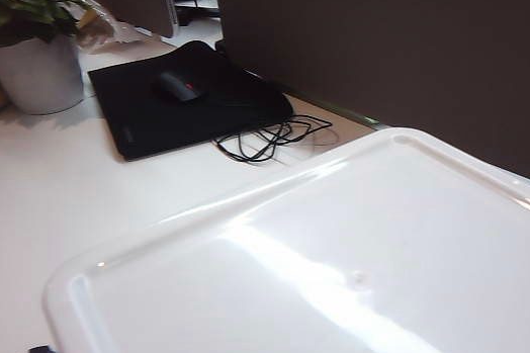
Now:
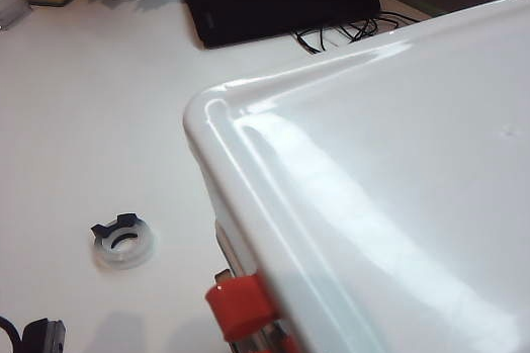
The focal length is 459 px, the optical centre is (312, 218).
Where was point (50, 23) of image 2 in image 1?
out of view
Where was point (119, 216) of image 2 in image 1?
[31, 351]
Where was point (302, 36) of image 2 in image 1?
[222, 143]
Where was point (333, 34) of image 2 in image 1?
[251, 139]
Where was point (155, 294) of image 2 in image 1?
out of view
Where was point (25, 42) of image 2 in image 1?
out of view
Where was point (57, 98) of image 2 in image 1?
out of view
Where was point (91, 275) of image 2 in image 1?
out of view
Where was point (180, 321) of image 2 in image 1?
out of view
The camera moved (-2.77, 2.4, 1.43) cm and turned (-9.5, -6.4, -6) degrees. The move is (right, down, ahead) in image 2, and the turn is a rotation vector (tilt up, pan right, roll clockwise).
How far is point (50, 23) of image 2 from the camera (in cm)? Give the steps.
Match in image 1: out of view, so can't triangulate
Depth by eye ~ 72.6 cm
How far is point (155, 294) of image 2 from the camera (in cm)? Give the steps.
Match in image 1: out of view, so can't triangulate
Depth by eye ~ 38.7 cm
